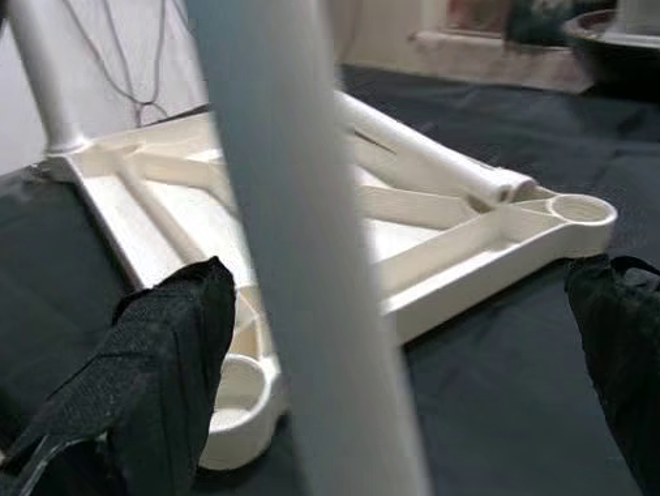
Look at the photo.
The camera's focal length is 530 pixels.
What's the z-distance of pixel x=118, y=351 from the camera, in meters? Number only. 0.073
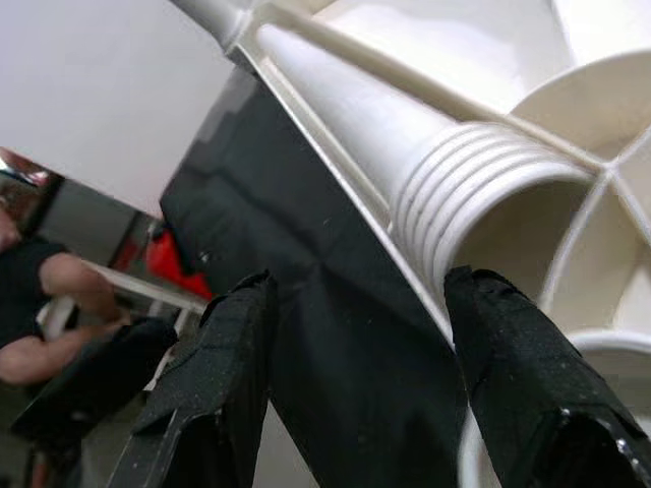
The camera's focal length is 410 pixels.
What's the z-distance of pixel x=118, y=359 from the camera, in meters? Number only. 0.159
